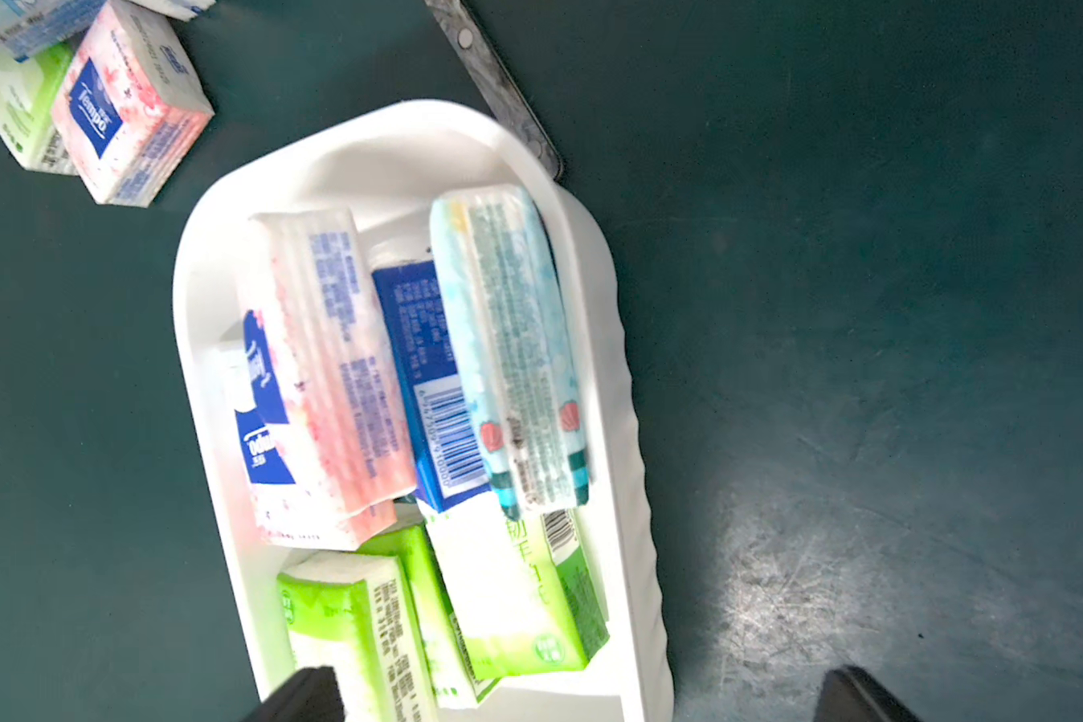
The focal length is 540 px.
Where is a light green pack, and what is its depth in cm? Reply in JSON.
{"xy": [515, 564], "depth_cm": 19.7}
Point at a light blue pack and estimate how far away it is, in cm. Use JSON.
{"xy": [22, 2], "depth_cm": 24.3}
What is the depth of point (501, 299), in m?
0.129
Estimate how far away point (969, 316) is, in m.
0.161
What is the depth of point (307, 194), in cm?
18.4
